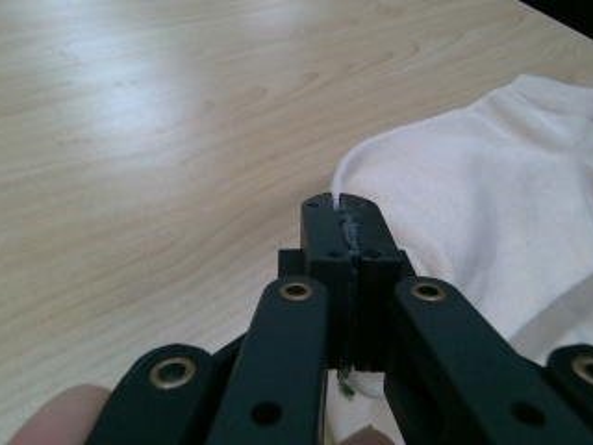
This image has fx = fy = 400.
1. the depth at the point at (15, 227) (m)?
~0.194 metres.
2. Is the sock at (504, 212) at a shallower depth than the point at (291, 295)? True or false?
False.
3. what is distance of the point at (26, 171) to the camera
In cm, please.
~21.6 centimetres.
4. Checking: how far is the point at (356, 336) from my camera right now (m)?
~0.085 metres.
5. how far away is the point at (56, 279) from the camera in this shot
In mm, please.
~181 millimetres.
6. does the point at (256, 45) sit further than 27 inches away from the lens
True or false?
False.
